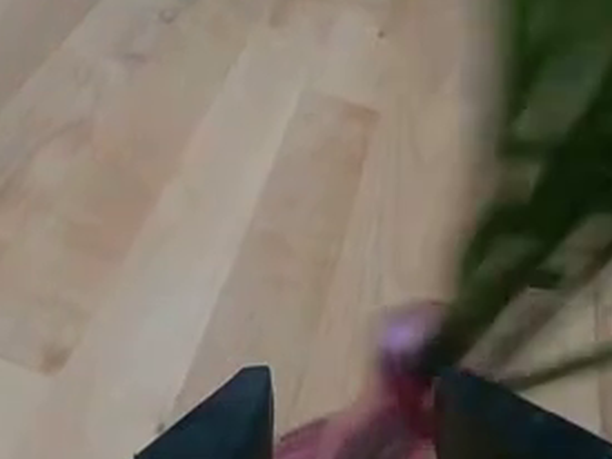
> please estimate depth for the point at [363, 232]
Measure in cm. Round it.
~39 centimeters
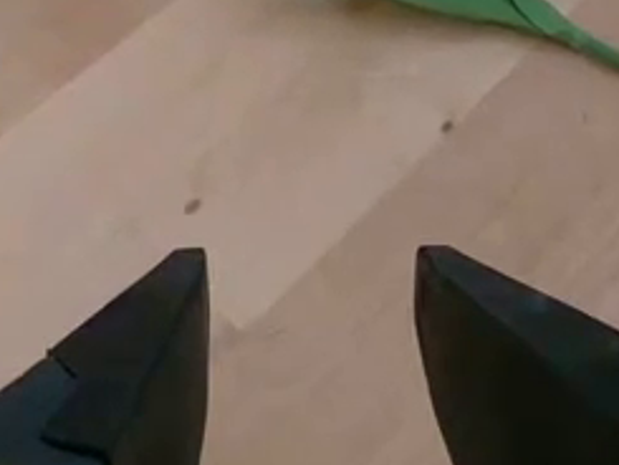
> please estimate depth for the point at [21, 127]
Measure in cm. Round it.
~25 centimeters
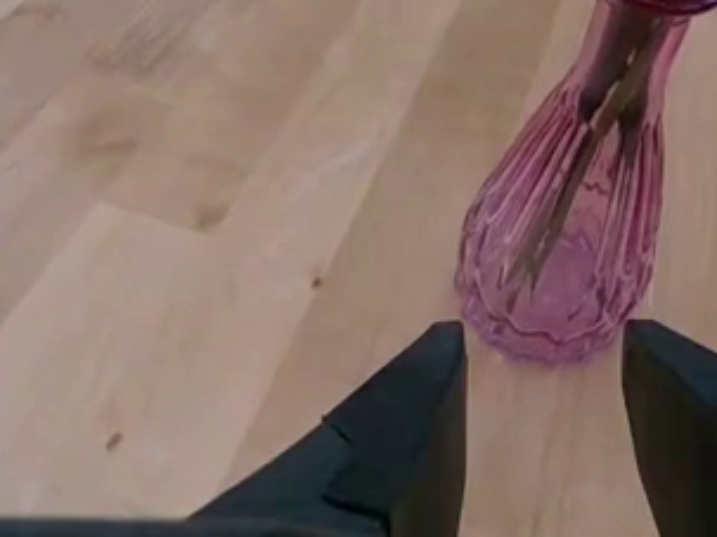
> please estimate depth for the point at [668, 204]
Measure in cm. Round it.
~32 centimeters
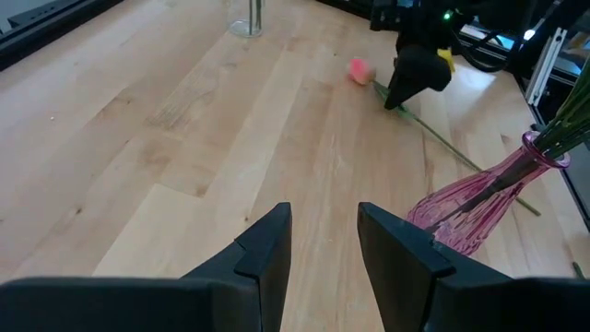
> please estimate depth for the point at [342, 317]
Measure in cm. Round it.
~25 centimeters
